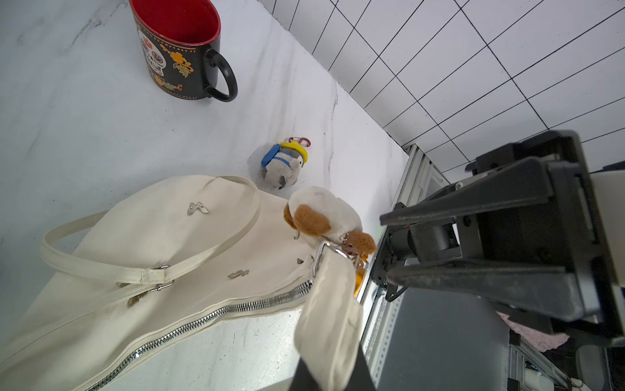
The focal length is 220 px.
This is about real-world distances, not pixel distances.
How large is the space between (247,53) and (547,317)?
0.55 metres

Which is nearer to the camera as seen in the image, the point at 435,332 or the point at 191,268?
the point at 191,268

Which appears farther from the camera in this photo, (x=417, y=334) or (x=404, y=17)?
(x=417, y=334)

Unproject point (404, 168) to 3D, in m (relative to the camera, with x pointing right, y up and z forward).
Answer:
(0.220, 0.071, 0.597)

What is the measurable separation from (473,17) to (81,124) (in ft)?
2.10

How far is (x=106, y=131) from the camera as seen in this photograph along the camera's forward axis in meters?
0.30

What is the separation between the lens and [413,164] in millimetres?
610

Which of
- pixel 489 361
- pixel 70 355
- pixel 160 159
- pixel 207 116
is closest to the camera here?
pixel 70 355

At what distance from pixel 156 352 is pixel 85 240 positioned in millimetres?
150

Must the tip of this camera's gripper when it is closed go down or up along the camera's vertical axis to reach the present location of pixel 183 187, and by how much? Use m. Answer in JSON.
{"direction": "up", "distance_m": 0.062}

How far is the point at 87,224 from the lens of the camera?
273 mm

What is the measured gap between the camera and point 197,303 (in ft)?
0.85

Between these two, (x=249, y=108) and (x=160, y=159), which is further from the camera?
(x=249, y=108)

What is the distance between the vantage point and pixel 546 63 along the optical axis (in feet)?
1.30

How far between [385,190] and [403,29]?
0.32 meters

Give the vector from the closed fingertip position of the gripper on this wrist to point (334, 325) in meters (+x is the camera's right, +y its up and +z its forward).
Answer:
(0.004, 0.005, -0.013)

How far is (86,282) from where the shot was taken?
24.3cm

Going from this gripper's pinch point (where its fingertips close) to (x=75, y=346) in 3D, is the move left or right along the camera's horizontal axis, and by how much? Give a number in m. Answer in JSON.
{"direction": "left", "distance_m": 0.253}

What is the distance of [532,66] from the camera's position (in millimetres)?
409

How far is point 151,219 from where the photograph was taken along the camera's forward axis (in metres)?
0.29

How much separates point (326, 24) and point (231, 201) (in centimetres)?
44.7

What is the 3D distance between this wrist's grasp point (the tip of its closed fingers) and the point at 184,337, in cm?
25.0

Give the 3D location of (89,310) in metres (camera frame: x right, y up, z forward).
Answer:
(-0.246, -0.111, 0.229)

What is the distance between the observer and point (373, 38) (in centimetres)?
49.0

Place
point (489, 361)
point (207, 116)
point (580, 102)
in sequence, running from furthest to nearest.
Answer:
point (489, 361)
point (580, 102)
point (207, 116)

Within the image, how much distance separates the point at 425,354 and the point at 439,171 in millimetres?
453

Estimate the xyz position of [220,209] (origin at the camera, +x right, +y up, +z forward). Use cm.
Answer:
(-15.6, -1.9, 33.0)
